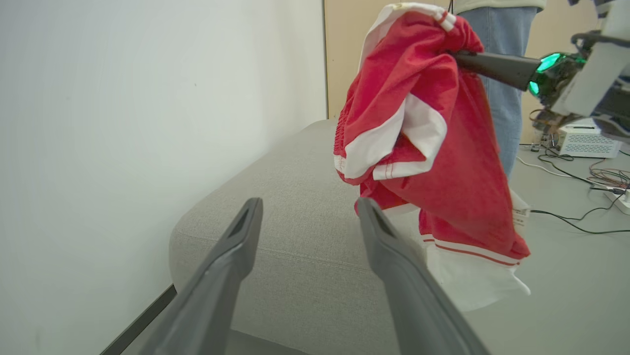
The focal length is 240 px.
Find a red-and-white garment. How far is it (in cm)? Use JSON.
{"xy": [433, 148], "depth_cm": 21.5}
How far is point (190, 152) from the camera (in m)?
0.797
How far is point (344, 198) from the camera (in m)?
0.532
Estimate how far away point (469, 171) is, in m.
0.247
